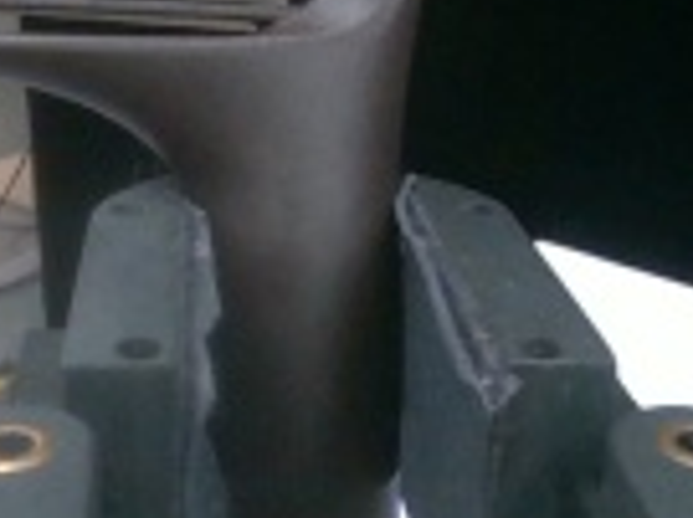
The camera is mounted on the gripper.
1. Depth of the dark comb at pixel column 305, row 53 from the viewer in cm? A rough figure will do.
9 cm.
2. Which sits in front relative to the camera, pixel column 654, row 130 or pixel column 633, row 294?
Pixel column 633, row 294.
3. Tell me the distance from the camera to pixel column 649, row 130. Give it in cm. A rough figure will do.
75 cm.
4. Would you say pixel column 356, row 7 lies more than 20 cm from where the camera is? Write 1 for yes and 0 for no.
0
